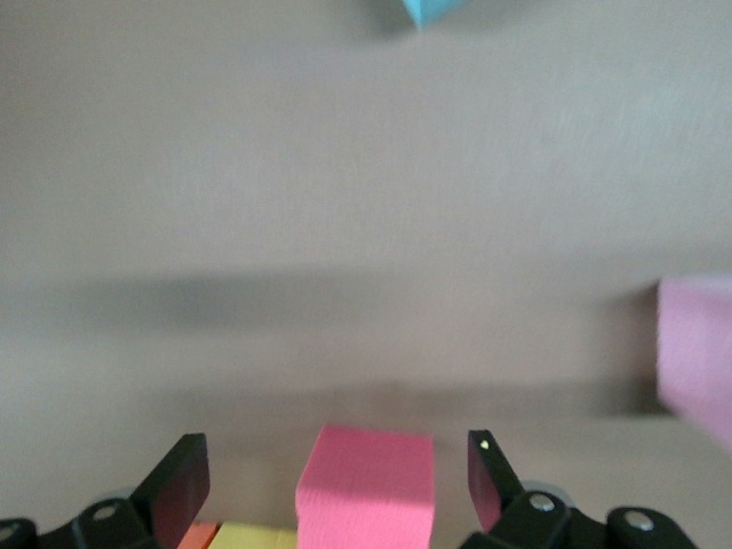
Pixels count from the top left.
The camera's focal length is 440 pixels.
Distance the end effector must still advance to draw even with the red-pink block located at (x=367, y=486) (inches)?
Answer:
approximately 1.1 inches
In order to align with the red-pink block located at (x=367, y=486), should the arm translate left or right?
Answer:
right
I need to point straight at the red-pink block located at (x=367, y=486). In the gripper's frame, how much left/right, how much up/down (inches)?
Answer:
0.4 inches to the right, 1.4 inches down
